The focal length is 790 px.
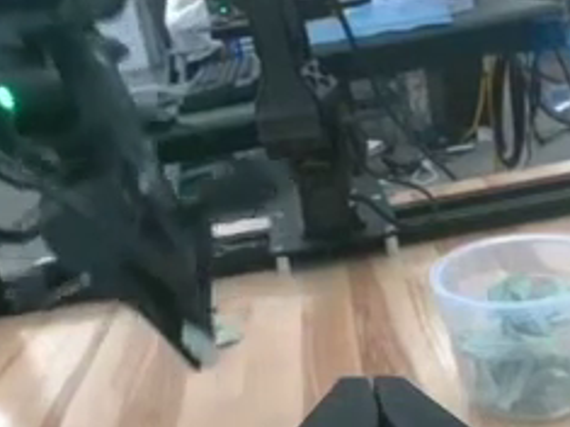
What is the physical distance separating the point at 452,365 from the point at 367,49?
798mm

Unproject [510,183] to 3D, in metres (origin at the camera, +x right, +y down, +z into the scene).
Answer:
(0.241, -0.032, 0.841)

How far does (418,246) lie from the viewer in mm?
761

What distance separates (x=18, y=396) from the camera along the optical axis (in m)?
0.620

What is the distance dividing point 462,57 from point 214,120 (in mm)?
408

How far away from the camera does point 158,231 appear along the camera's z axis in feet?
1.469

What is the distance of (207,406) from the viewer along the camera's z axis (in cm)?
54.7

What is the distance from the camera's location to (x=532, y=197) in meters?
0.797

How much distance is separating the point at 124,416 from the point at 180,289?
144 mm

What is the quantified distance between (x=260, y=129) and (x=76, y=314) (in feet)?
0.833

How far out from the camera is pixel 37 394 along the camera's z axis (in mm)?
618

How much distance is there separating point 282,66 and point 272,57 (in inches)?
0.47

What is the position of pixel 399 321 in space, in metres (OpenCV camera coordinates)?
(0.091, 0.086, 0.619)

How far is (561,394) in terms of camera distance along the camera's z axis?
0.447 meters

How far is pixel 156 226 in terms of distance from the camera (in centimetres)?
44.6

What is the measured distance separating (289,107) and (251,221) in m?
0.207

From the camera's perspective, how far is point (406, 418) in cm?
8.7

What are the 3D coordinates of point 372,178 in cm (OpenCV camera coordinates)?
(8.9, -3.5, 80.4)
